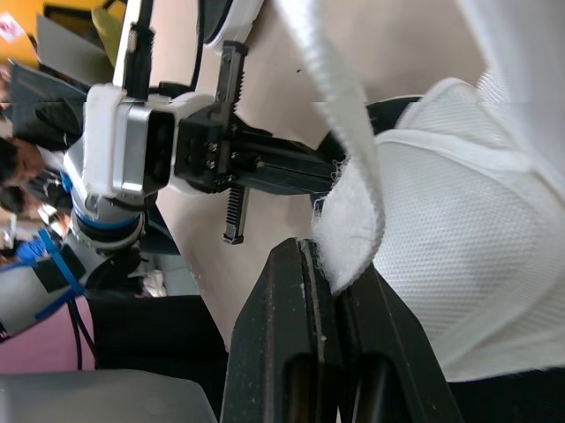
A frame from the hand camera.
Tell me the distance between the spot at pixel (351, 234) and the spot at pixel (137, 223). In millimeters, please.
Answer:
about 299 mm
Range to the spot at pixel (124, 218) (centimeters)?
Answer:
about 29.9 cm
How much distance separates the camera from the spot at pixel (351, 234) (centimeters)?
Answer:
about 6.6 cm
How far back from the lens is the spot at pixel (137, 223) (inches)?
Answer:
about 12.8 in
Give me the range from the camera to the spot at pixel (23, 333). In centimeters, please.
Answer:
about 32.6 cm
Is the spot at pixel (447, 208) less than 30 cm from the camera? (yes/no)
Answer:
yes
